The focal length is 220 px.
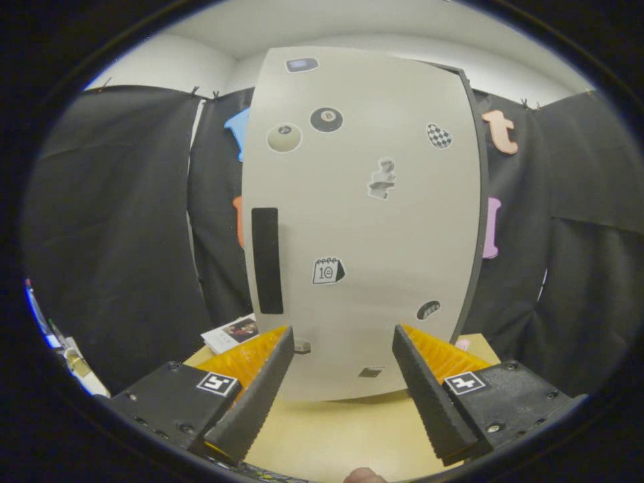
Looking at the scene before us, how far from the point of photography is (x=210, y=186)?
2.774 feet

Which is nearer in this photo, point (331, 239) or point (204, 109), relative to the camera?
point (331, 239)

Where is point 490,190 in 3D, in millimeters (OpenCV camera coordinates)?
(658, -244, 659)

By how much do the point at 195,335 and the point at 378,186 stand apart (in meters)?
1.12

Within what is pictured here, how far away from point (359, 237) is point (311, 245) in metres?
0.06

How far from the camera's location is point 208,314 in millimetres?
972

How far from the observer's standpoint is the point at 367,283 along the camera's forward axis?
0.870 feet

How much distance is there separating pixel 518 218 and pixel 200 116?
152.6 cm

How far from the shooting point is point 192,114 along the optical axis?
0.74 meters

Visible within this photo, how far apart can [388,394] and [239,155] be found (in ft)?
3.66

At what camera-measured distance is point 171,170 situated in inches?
29.19

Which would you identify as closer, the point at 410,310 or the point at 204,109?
the point at 410,310

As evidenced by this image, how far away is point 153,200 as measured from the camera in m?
0.70

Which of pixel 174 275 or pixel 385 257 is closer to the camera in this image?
pixel 385 257

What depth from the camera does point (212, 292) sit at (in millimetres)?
942

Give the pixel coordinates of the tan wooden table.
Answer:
(331,435)

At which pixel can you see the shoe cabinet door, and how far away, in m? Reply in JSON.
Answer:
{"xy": [365, 221], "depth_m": 0.248}

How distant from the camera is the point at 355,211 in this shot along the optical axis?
0.801ft

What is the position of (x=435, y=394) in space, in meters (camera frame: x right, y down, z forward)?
(0.048, 0.076, 0.063)
